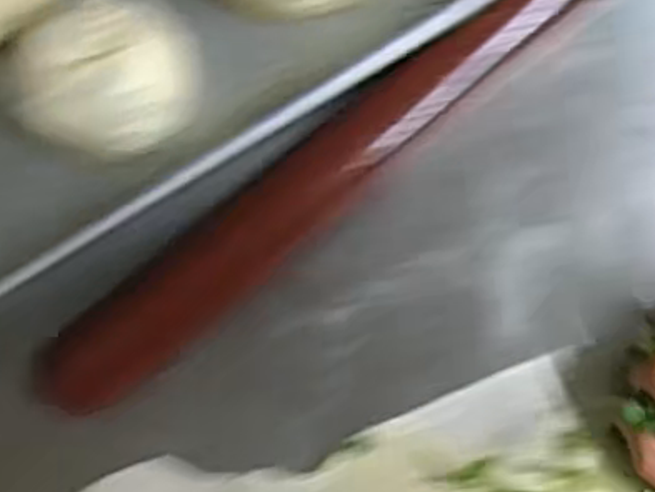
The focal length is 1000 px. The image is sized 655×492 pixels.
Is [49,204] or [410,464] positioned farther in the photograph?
[49,204]

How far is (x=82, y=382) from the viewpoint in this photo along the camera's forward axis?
480mm

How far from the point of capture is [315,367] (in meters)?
0.471

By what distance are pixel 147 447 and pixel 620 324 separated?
0.233 meters

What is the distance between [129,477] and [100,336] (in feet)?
0.229

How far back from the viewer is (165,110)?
0.475m

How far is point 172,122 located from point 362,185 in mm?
95

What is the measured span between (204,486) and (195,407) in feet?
0.123

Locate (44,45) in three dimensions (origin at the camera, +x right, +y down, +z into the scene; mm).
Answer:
(-128, -90, 459)

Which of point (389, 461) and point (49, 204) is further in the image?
point (49, 204)

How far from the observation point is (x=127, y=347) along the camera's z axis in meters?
0.480

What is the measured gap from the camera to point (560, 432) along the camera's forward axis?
0.461m

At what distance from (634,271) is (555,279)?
0.037 metres

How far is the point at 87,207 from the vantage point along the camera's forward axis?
515 mm

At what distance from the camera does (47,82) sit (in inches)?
18.04

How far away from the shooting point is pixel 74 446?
482 millimetres

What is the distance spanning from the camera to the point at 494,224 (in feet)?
1.552

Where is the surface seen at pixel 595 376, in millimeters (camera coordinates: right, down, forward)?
(126, 61, 466)

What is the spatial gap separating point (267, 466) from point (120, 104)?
18.1cm

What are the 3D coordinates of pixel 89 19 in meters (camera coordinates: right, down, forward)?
(-0.108, -0.102, 0.459)
